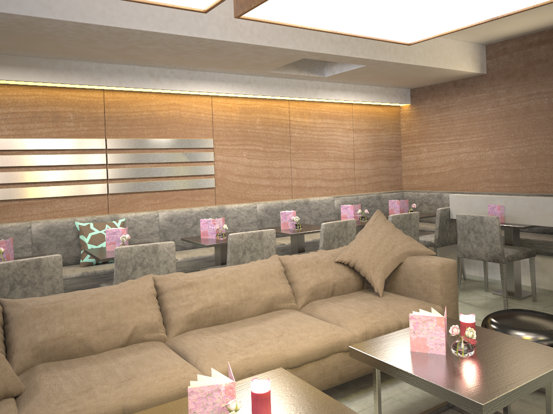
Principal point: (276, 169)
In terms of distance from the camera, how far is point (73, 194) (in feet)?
13.6

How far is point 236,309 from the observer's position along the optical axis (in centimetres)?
255

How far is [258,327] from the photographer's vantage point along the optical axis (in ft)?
8.05

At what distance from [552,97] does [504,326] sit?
3.36 m

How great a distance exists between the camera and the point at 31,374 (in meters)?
1.97

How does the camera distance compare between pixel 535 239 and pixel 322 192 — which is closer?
pixel 535 239

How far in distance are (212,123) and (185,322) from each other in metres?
2.81

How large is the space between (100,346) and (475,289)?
355 cm

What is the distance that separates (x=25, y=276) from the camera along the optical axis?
2638mm

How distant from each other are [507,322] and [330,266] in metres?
1.04

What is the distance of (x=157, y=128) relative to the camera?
15.1ft

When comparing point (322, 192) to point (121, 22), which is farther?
point (322, 192)

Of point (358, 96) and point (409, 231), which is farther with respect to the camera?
point (358, 96)

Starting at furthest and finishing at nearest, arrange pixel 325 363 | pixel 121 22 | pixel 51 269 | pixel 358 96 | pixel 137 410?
1. pixel 358 96
2. pixel 121 22
3. pixel 51 269
4. pixel 325 363
5. pixel 137 410

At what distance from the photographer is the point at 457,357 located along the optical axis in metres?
1.96

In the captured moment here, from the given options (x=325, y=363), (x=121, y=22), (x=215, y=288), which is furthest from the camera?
(x=121, y=22)

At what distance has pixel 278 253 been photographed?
4.65 meters

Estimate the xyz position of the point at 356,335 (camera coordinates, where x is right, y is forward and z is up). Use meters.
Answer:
(0.40, 2.39, -0.83)

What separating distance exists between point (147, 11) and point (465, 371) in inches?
111

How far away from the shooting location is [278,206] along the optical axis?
513 centimetres

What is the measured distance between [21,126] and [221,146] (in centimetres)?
184

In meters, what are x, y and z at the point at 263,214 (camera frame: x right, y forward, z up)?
(-0.13, 5.03, -0.48)

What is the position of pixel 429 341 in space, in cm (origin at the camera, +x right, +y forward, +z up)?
(64, 201, -72)
